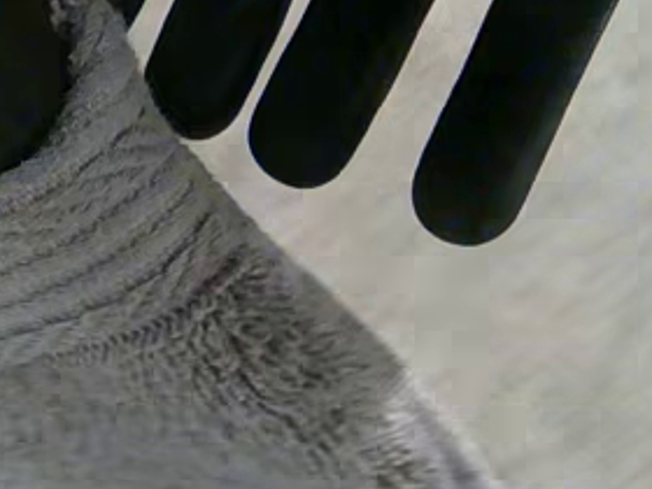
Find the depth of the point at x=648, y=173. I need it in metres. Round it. 0.59 m
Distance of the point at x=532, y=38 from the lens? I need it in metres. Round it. 0.13 m
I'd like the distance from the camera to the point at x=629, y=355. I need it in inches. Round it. 23 in
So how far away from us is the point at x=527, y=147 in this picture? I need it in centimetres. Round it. 13 cm
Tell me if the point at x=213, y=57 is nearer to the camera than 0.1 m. Nope
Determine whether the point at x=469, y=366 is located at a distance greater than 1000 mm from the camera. Nope
